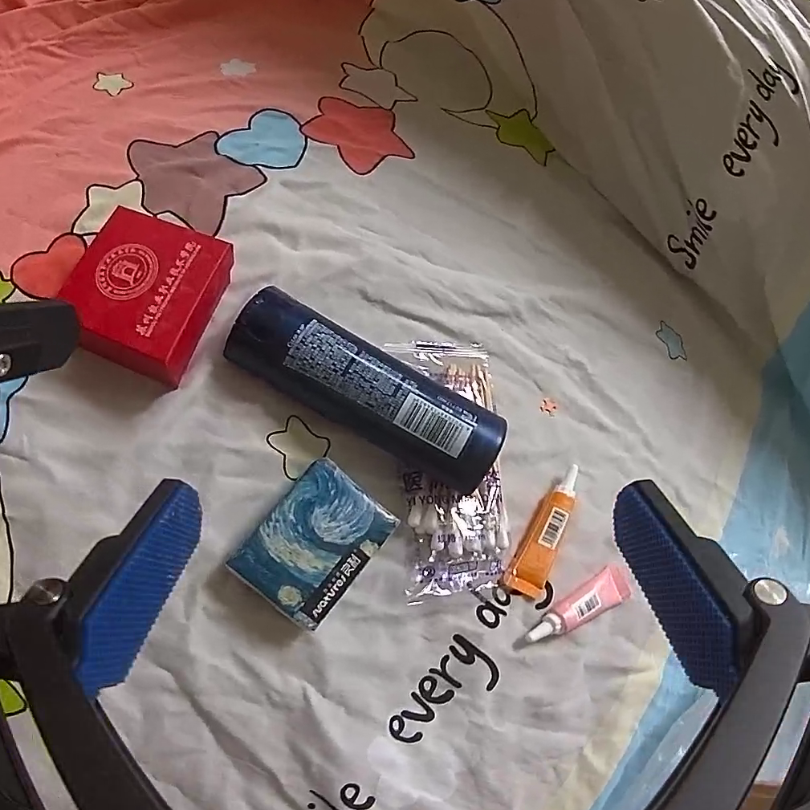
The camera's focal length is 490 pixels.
> Dragging the orange tube at column 535, row 555 to the left in the image: away from the centre or toward the centre?
Toward the centre
> In an unaltered print of this photo, which half, right or left, should you tell a friend to check for the part of the red box at column 148, row 283?
Left
